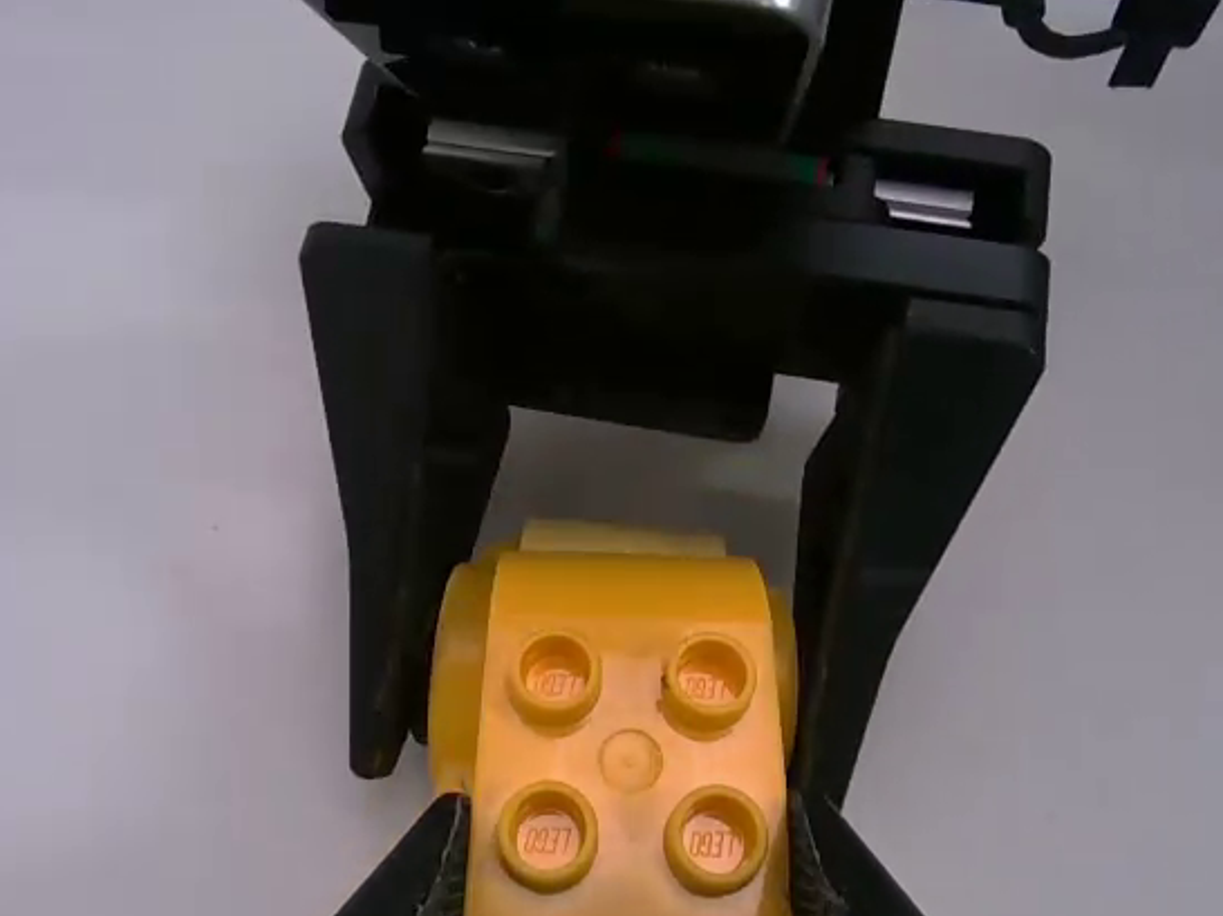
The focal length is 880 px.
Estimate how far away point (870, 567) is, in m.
0.118
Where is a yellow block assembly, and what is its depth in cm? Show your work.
Location: (612, 688)
Opposite edges: (471, 793), (785, 790)
Apparent span = √((785 − 471)² + (793 − 790)²) = 314 px
Physical span ≈ 3.2 cm
Depth = focal length × physical span / apparent span = 880 × 3.2 / 314 = 9.0 cm
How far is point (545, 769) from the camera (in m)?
0.088
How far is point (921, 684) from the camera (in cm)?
16.5
